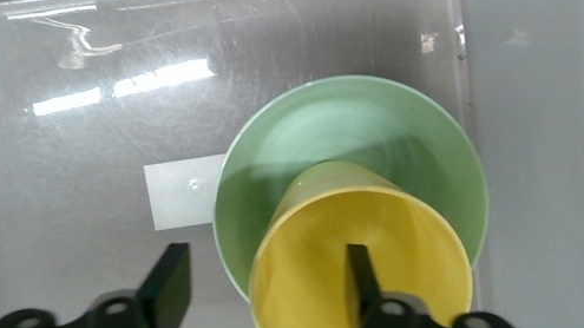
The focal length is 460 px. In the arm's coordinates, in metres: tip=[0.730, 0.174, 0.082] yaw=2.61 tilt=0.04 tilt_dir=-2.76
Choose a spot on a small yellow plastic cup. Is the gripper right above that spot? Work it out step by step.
Small yellow plastic cup: pixel (313, 279)
Going straight down, the gripper lands at: (267, 277)
Error right in the picture ≈ 0.019 m
Error up in the picture ≈ -0.019 m
Picture right, in the arm's axes = (cos(yaw), sin(yaw)) = (cos(2.61), sin(2.61)) = (-0.862, 0.507)
Picture up, in the arm's axes = (-sin(yaw), cos(yaw)) = (-0.507, -0.862)
Move = error right * picture right + error up * picture up = 0.019 * (-0.862, 0.507) + (-0.019) * (-0.507, -0.862) = (-0.007, 0.026) m
New position = tip + move = (0.730, 0.174) + (-0.007, 0.026) = (0.723, 0.200) m
Length of the move = sqrt((-0.007)^2 + 0.026^2) = 0.027 m
Lined up (within 0.02 m)? 0.027 >= 0.02, so no
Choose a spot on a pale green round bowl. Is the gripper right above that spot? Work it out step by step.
Pale green round bowl: pixel (386, 133)
Going straight down, the gripper lands at: (267, 277)
Error right in the picture ≈ 0.061 m
Error up in the picture ≈ 0.045 m
Picture right, in the arm's axes = (cos(yaw), sin(yaw)) = (cos(2.61), sin(2.61)) = (-0.862, 0.507)
Picture up, in the arm's axes = (-sin(yaw), cos(yaw)) = (-0.507, -0.862)
Move = error right * picture right + error up * picture up = 0.061 * (-0.862, 0.507) + 0.045 * (-0.507, -0.862) = (-0.075, -0.008) m
New position = tip + move = (0.730, 0.174) + (-0.075, -0.008) = (0.655, 0.166) m
Length of the move = sqrt((-0.075)^2 + (-0.008)^2) = 0.075 m
Lined up (within 0.02 m)? 0.075 >= 0.02, so no
